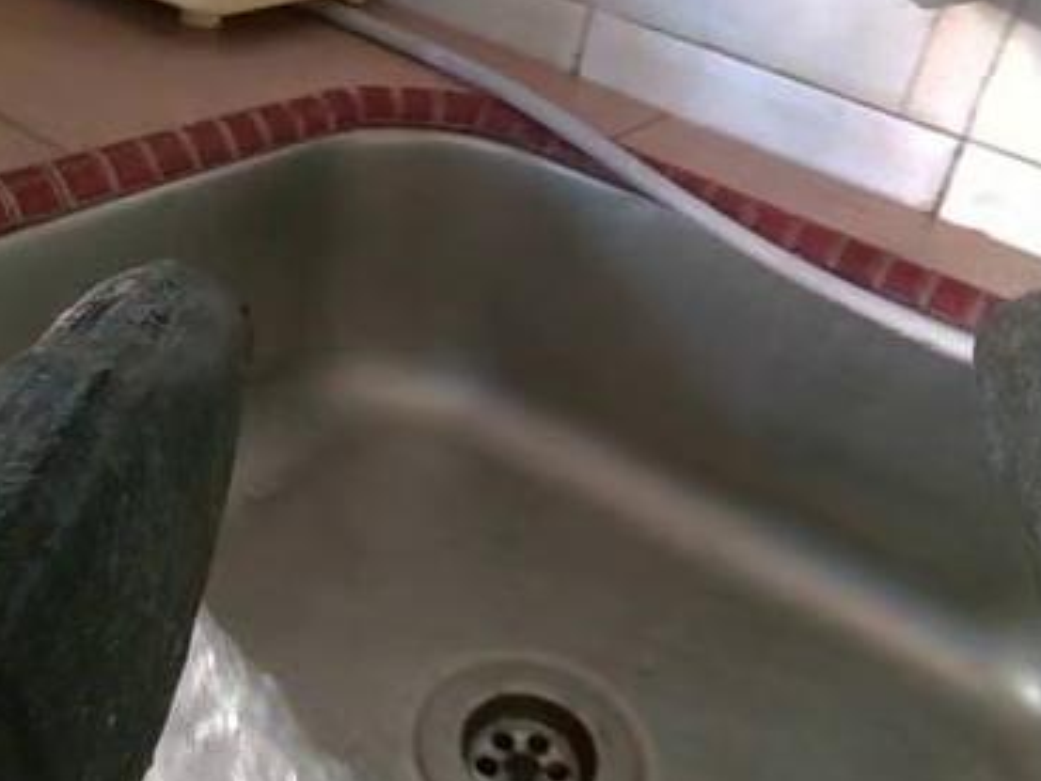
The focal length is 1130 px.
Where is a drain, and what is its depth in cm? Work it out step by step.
Pixel: (528, 751)
Endpoints: (418, 755), (638, 755)
Apparent size = 638 - 418 = 220 px
Actual size ≈ 8.1 cm
Distance from the camera = focal length × actual size / apparent size = 1130 × 8.1 / 220 = 41.6 cm
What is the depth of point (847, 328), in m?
0.433
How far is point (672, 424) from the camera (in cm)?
49.2
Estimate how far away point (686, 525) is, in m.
0.497
